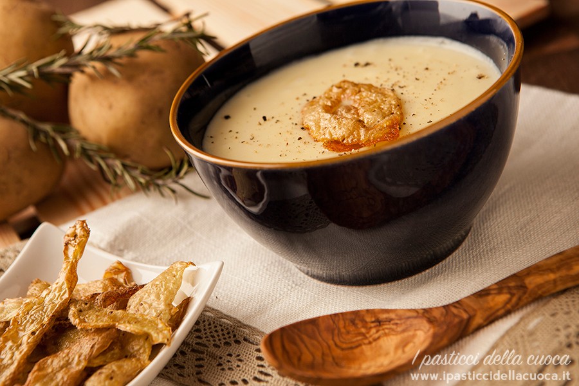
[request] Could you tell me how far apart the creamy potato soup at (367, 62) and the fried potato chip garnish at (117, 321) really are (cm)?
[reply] About 15.4 centimetres
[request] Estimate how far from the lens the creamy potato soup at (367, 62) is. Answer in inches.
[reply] About 16.8 inches
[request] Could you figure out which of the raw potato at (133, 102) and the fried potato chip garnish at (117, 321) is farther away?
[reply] The raw potato
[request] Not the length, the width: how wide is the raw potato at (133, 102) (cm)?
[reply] About 6.4 centimetres
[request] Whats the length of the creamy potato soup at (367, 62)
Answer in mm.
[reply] About 118 millimetres
